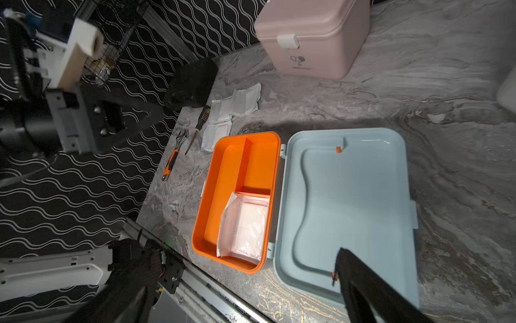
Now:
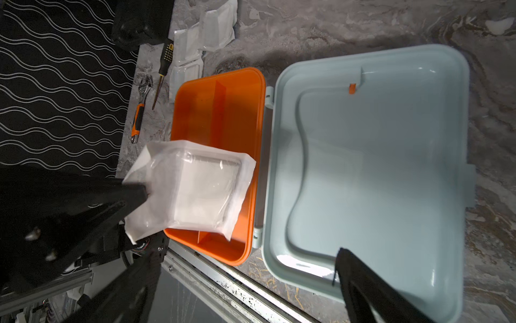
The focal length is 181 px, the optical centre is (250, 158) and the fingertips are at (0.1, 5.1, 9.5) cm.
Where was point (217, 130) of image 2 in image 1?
[243, 173]
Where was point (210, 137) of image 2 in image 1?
[238, 178]
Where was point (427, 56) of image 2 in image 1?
[382, 134]
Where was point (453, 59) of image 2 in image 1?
[396, 137]
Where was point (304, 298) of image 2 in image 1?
out of view
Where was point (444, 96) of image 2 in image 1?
[395, 158]
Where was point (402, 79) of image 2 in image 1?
[370, 146]
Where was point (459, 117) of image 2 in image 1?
[403, 173]
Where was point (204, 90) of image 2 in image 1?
[237, 143]
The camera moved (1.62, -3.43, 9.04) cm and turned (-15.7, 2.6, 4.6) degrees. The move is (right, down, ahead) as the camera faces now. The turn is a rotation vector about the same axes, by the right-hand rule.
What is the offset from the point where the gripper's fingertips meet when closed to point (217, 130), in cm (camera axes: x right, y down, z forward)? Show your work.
Match in image 1: (243, 173)
Lens distortion: small
Corrected for the turn = (243, 173) rotated by (15.7, -2.6, -4.6) degrees = (234, 124)
Disparity in x = 234 − 217 = 17 px
Pixels from centre = 234 − 250 = -16 px
Depth = (focal length × move right − pixels from centre × move ahead) ÷ disparity = (181 × 1.62 − (-16) × 9.04) ÷ 17 = (293.22 − (-144.64)) ÷ 17 = 437.86 ÷ 17 = 25.8 cm
Right of the camera ≈ -4.7 cm
Down from the camera ≈ -3.7 cm
From the fingertips = (right, down, depth) − fingertips = (-4.7, -3.7, 25.8) − (0.1, 5.1, 9.5) = (-4.8, -8.8, 16.3) cm
Would the fingertips close on that exact spot? no
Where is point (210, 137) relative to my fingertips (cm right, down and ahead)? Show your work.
Match in image 1: (238, 178)
Lens distortion: small
Corrected for the turn = (238, 178) rotated by (15.7, -2.6, -4.6) degrees = (229, 129)
Disparity in x = 229 − 210 = 19 px
Pixels from centre = 229 − 250 = -21 px
Depth = (focal length × move right − pixels from centre × move ahead) ÷ disparity = (181 × 1.62 − (-21) × 9.04) ÷ 19 = (293.22 − (-189.84)) ÷ 19 = 483.06 ÷ 19 = 25.4 cm
Right of the camera ≈ -5.5 cm
Down from the camera ≈ -2.7 cm
From the fingertips = (right, down, depth) − fingertips = (-5.5, -2.7, 25.4) − (0.1, 5.1, 9.5) = (-5.6, -7.8, 15.9) cm
Would the fingertips close on that exact spot? no
